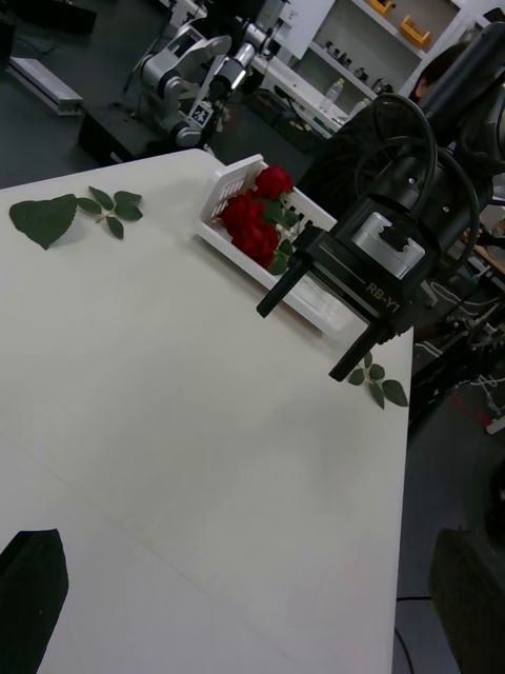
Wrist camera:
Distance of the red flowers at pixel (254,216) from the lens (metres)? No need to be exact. 0.80 metres.
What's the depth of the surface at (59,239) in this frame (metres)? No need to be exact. 0.57 metres.
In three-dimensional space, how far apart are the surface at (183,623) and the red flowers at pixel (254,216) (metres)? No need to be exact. 0.67 metres.
